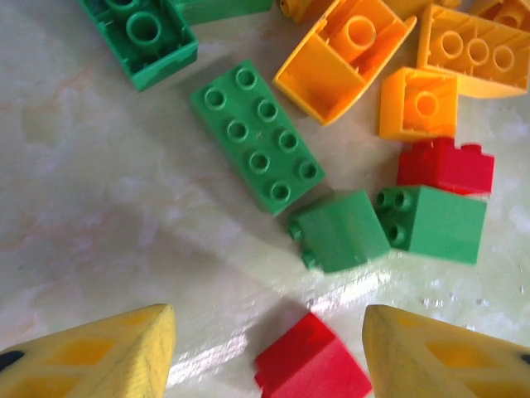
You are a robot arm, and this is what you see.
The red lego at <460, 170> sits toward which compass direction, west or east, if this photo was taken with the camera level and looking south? west
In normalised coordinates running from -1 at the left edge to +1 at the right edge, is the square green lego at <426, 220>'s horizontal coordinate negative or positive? positive
